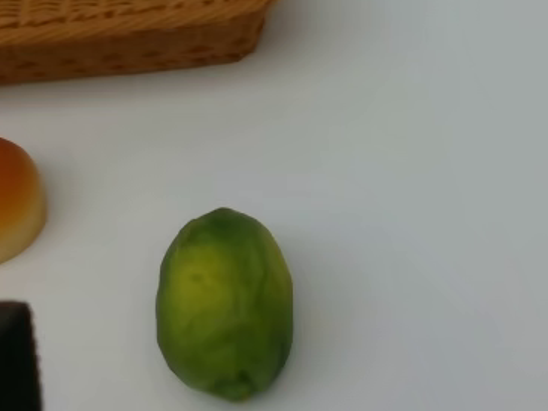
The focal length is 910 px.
Along the camera's viewing axis, the green fruit is 36.9cm out.
Relative to my fingers, the green fruit is on my left.
